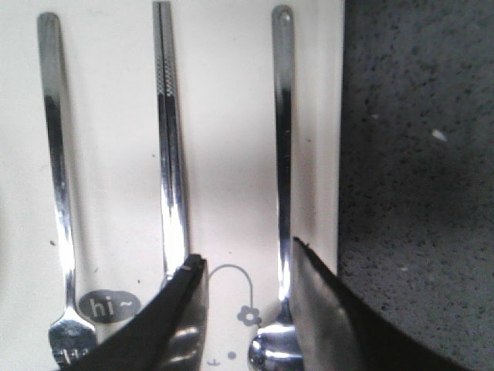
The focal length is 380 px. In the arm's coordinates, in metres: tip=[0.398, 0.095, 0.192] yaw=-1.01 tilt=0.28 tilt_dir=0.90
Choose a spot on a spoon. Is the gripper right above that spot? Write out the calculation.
Spoon: pixel (275, 351)
Going straight down, the gripper lands at: (266, 228)
Error right in the picture ~ 0.002 m
Error up in the picture ~ -0.064 m
Picture right, in the arm's axes = (cos(yaw), sin(yaw)) = (cos(-1.01), sin(-1.01)) = (0.532, -0.847)
Picture up, in the arm's axes = (-sin(yaw), cos(yaw)) = (0.847, 0.532)
Move = error right * picture right + error up * picture up = 0.002 * (0.532, -0.847) + (-0.064) * (0.847, 0.532) = (-0.053, -0.036) m
New position = tip + move = (0.398, 0.095) + (-0.053, -0.036) = (0.345, 0.059) m
Length of the move = sqrt((-0.053)**2 + (-0.036)**2) = 0.064 m
Lined up (within 0.02 m)? 0.064 >= 0.02, so no
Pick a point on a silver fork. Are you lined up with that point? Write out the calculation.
Silver fork: pixel (71, 335)
Going straight down, the gripper lands at: (266, 228)
Error right in the picture ~ -0.094 m
Error up in the picture ~ -0.048 m
Picture right, in the arm's axes = (cos(yaw), sin(yaw)) = (cos(-1.01), sin(-1.01)) = (0.532, -0.847)
Picture up, in the arm's axes = (-sin(yaw), cos(yaw)) = (0.847, 0.532)
Move = error right * picture right + error up * picture up = -0.094 * (0.532, -0.847) + (-0.048) * (0.847, 0.532) = (-0.091, 0.054) m
New position = tip + move = (0.398, 0.095) + (-0.091, 0.054) = (0.307, 0.149) m
Length of the move = sqrt((-0.091)**2 + 0.054**2) = 0.106 m
Lined up (within 0.02 m)? 0.106 >= 0.02, so no
